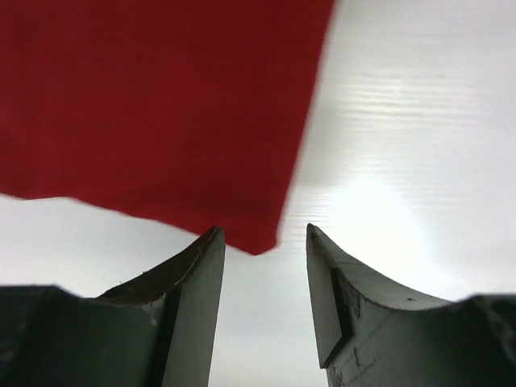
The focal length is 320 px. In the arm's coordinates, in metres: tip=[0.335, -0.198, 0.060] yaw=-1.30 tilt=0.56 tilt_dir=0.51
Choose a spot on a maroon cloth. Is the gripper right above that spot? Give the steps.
Maroon cloth: at (160, 110)
Where the gripper would land: (275, 203)
Gap right in the image ≈ -0.065 m
Gap up in the image ≈ 0.054 m
Image right, in the arm's axes = (cos(yaw), sin(yaw)) = (cos(-1.30), sin(-1.30)) = (0.267, -0.964)
Image up, in the arm's axes = (-sin(yaw), cos(yaw)) = (0.964, 0.267)
Move = gap right × image right + gap up × image up = -0.065 × (0.267, -0.964) + 0.054 × (0.964, 0.267) = (0.035, 0.077) m
Goal = tip + move = (0.335, -0.198) + (0.035, 0.077) = (0.370, -0.121) m
Length of the move = √(0.035² + 0.077²) = 0.085 m
Lined up (within 0.02 m)? 0.085 ≥ 0.02, so no
